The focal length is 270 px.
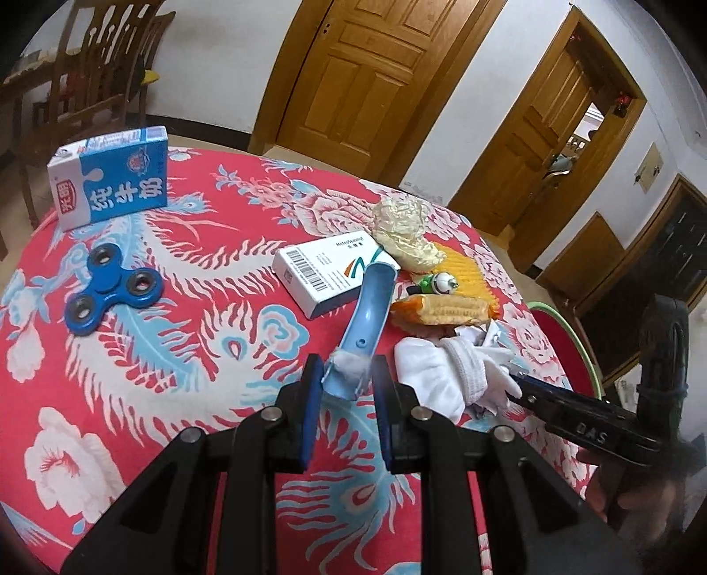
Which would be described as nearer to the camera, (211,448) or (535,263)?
(211,448)

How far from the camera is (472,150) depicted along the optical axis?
4.536 feet

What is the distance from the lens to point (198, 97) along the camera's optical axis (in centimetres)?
119.6

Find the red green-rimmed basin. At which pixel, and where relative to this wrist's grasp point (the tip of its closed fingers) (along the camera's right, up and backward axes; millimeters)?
[570, 336], offset (434, -52, -271)

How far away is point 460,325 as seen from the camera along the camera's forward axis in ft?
0.638

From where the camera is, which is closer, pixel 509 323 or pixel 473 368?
pixel 473 368

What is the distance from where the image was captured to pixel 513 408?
0.192 m

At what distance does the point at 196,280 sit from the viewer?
0.160m

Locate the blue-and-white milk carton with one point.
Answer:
(113, 177)

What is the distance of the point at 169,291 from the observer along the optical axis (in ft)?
0.475

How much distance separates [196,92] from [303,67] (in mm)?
713

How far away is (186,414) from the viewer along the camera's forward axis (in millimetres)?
107

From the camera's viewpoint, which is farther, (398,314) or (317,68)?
(317,68)

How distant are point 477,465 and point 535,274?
2.558m

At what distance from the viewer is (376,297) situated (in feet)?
0.463

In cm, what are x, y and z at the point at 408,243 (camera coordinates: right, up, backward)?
(4.8, 4.1, -22.2)

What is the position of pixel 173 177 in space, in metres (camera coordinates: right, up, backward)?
(-0.181, 0.118, -0.217)

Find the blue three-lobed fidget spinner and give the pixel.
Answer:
[111,294]

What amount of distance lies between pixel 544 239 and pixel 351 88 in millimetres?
1854

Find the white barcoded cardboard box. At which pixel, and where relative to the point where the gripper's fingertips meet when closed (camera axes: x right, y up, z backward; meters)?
(332,272), offset (-0.012, 0.049, -0.055)

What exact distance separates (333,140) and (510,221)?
172.7 centimetres

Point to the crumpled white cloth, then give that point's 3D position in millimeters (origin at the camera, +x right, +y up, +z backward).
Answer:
(442,376), at (54, -49, -149)
